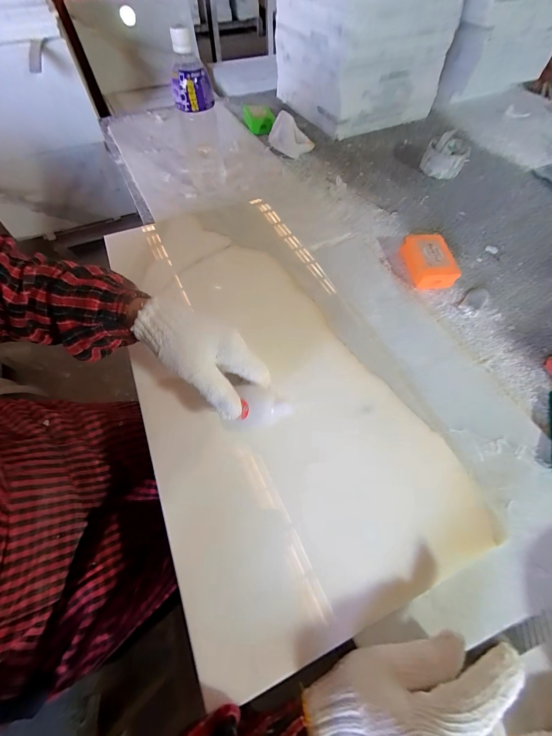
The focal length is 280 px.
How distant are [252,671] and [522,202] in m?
0.842

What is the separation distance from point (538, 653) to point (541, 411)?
245mm

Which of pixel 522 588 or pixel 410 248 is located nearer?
pixel 522 588

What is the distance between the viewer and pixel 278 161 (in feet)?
2.001

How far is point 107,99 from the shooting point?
1645 millimetres

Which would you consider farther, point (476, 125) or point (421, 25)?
point (476, 125)

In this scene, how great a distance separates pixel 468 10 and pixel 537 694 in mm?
1083

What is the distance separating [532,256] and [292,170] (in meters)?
0.489

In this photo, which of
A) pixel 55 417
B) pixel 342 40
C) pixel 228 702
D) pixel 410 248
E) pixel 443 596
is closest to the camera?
pixel 228 702

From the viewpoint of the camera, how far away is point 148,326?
24.7 centimetres

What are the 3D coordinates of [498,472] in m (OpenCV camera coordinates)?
(0.246, 0.115, 0.309)

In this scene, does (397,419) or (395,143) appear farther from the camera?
(395,143)

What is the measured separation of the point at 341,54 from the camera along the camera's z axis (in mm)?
573

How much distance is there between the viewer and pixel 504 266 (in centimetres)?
47.6

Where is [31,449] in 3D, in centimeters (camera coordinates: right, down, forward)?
(-28.5, 9.4, 32.5)

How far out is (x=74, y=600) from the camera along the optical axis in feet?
0.967

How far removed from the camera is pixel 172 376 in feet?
1.144

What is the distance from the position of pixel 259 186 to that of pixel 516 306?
0.496 metres

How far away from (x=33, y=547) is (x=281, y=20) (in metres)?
1.166

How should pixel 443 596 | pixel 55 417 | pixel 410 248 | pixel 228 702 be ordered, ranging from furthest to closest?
pixel 410 248 → pixel 55 417 → pixel 443 596 → pixel 228 702

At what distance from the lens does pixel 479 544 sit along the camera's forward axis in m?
0.265

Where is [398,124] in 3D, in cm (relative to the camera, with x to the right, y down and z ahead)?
(30.7, -60.9, 69.9)

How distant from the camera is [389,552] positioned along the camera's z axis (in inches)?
10.49
